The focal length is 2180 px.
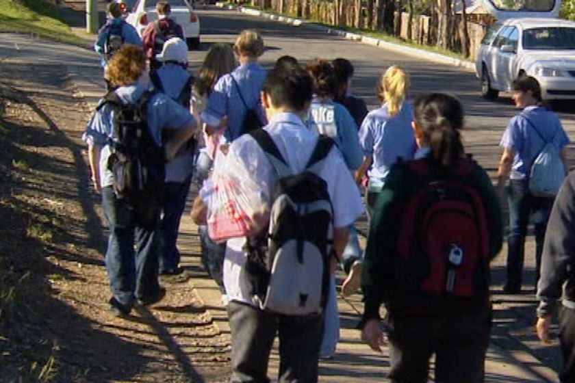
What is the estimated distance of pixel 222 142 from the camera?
47.5 feet

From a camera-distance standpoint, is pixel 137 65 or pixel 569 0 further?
pixel 569 0

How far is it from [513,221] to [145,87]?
384cm

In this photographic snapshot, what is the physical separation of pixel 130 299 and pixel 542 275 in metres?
5.26

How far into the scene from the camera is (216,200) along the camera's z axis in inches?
352

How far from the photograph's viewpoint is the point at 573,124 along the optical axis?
34.2 metres

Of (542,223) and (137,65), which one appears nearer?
(137,65)

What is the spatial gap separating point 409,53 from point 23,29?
1064 centimetres

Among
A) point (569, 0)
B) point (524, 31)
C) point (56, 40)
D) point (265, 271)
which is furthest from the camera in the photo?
point (569, 0)

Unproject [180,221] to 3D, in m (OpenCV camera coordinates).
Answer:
(-0.88, 0.25, 17.93)

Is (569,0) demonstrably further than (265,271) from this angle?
Yes

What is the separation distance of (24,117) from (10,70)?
1068 centimetres

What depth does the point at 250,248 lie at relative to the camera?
28.5 ft

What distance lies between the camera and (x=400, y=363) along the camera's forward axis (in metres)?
8.61

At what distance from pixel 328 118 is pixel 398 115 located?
2.57ft

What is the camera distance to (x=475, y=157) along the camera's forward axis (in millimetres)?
27523

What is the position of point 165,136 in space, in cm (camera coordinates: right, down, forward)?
(-76, -34, 1363)

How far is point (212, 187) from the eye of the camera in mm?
9083

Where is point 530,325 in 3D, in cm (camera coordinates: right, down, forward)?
(167, 92, 1498)

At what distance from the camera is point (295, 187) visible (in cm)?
850

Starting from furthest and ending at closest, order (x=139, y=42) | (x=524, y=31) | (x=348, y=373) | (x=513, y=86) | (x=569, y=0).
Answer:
1. (x=569, y=0)
2. (x=524, y=31)
3. (x=139, y=42)
4. (x=513, y=86)
5. (x=348, y=373)

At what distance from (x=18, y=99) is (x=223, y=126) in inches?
702

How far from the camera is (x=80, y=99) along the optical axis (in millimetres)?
34922
